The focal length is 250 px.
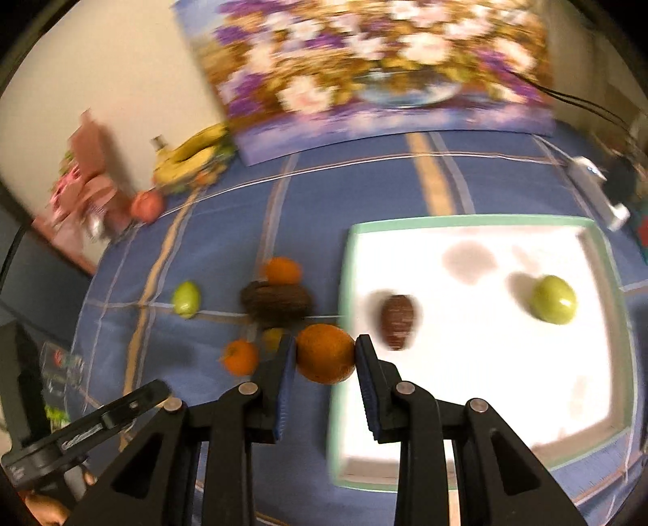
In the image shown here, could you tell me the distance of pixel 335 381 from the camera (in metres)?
0.116

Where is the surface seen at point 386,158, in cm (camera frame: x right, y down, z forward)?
(8.7, -16.2, 30.2)

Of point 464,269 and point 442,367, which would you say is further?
point 464,269

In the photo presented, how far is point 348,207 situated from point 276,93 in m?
0.229

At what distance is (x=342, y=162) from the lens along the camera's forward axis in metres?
0.326

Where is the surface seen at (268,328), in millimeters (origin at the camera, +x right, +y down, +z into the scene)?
(-51, 47, 224)

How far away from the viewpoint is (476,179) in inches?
9.42

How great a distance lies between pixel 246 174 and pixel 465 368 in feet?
1.406

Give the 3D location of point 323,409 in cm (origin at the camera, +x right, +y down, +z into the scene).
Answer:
(0.1, 10.9, 18.5)

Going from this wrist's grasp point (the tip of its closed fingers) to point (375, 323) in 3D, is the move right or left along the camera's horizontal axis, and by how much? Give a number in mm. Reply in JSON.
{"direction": "right", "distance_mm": 44}

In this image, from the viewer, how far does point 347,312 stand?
19.2cm

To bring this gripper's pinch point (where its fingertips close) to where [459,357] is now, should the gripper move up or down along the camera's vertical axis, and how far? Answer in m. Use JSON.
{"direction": "down", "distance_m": 0.027}

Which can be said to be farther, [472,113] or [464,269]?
[472,113]

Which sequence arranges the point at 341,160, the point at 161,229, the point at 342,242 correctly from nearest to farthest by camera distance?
1. the point at 342,242
2. the point at 341,160
3. the point at 161,229

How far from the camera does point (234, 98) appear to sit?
12.25 inches

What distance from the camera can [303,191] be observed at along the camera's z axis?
317mm

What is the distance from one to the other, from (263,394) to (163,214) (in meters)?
0.533

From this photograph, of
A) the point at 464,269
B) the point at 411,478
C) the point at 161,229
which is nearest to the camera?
the point at 411,478

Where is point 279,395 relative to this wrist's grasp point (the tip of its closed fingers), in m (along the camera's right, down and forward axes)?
(-0.015, 0.002, -0.055)

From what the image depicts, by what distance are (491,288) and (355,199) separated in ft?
0.583

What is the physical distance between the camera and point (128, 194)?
0.474 m

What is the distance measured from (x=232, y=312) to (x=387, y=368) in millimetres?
214

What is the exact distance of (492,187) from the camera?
0.745 ft

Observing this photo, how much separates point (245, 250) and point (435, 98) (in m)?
0.353

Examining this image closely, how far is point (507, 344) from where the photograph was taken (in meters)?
0.158

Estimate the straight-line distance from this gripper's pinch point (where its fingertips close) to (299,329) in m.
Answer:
0.101
